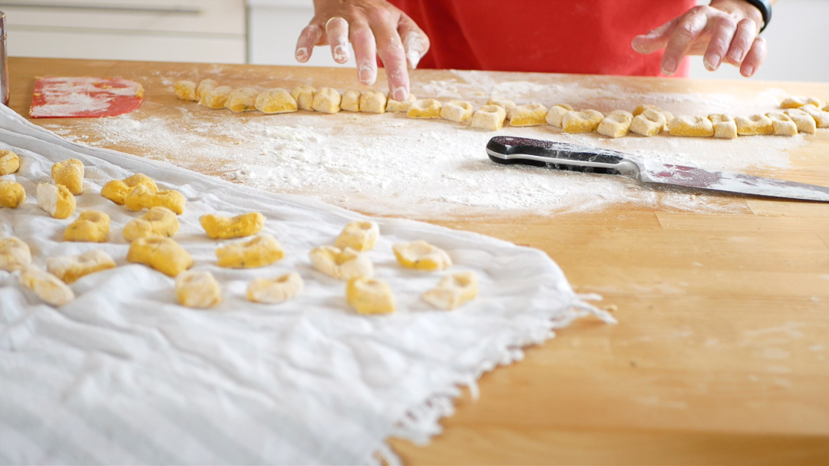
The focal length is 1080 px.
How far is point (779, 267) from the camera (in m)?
0.76
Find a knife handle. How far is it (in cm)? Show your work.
Position in the image: (559, 156)
Edges: (487, 146), (638, 166)
Span in pixels = sqrt((638 - 487)^2 + (166 - 146)^2) = 152 px
True span: about 12.4 cm
Distance from the camera = focal length * true span / span in pixels = 1080 * 12.4 / 152 = 88.1 cm
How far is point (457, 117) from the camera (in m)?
1.00
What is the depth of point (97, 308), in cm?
67.1
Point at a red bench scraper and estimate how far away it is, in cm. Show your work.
Position in the image: (84, 97)
Edges: (31, 99), (143, 94)
Span in pixels = sqrt((143 - 31)^2 + (99 - 94)^2) = 112 px
True span: about 10.6 cm
Distance from the camera = focal length * true span / span in pixels = 1080 * 10.6 / 112 = 102.2 cm
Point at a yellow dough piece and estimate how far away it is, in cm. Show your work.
Position in the image: (79, 266)
Edges: (47, 270), (113, 260)
Span in pixels = sqrt((113 - 47)^2 + (270 - 260)^2) = 67 px
True span: about 4.4 cm
Distance from the camera = focal length * true span / span in pixels = 1080 * 4.4 / 67 = 70.9 cm
